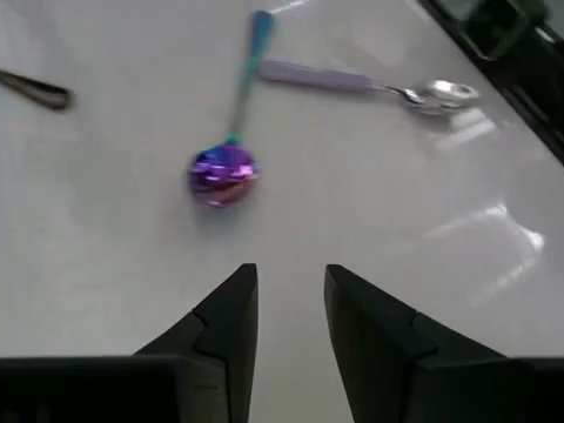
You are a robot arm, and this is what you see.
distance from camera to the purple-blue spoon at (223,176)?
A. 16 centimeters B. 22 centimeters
B
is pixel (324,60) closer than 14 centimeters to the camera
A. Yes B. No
B
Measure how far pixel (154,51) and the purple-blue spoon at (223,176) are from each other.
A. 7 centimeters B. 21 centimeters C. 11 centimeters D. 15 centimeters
D
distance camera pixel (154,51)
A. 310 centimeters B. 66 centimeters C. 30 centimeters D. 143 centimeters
C
